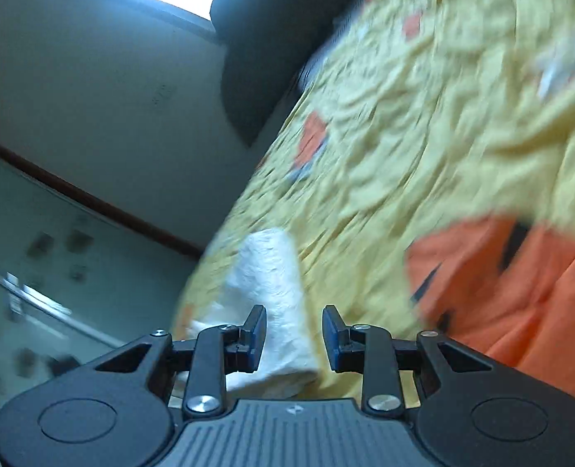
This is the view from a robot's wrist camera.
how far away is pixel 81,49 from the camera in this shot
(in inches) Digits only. 47.2
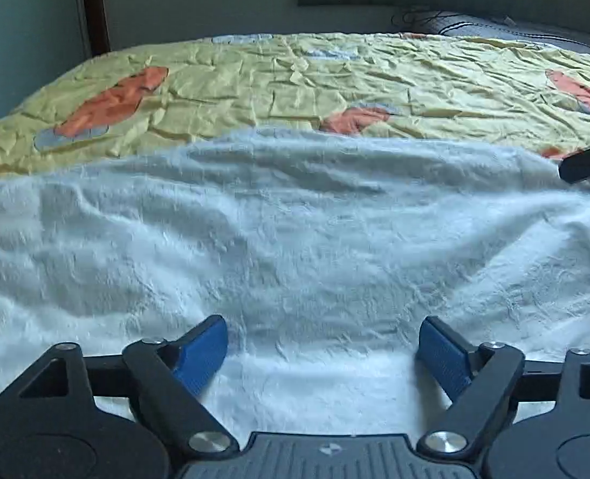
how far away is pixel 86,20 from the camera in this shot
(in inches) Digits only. 47.2
